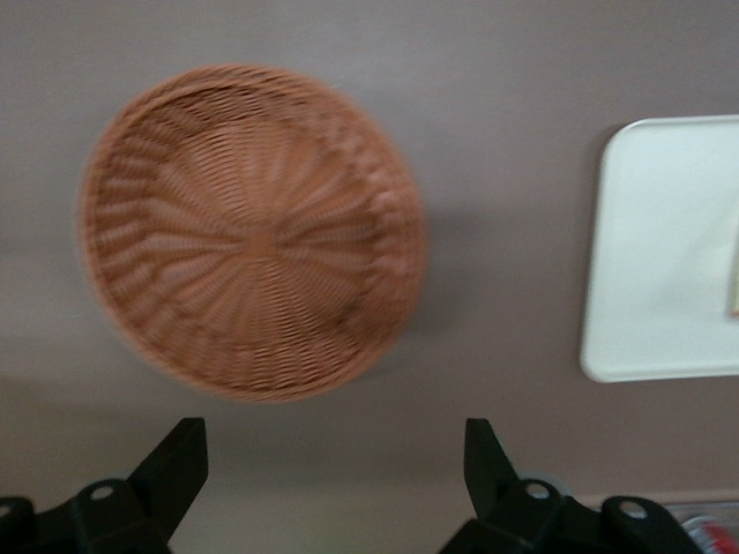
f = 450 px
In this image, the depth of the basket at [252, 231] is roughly 417 mm.
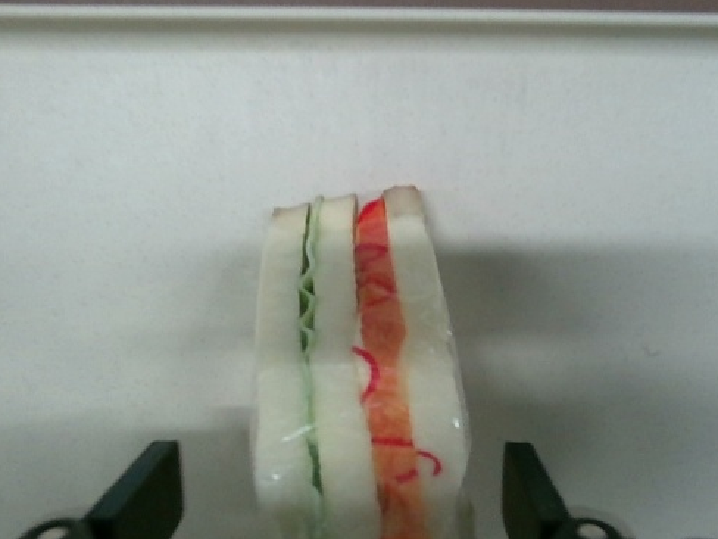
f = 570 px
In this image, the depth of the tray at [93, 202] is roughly 182 mm.
